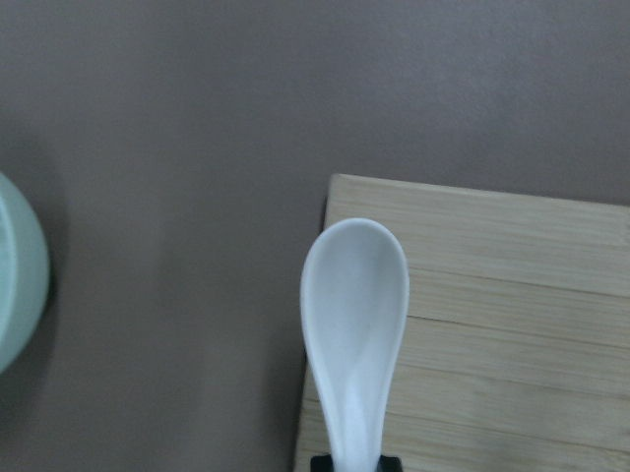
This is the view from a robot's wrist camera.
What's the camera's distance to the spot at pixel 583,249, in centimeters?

22.1

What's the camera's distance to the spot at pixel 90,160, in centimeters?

26.8

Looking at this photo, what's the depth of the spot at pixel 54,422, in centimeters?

25.3

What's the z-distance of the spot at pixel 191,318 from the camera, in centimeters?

25.2

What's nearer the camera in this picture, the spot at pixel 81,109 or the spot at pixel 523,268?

spot at pixel 523,268

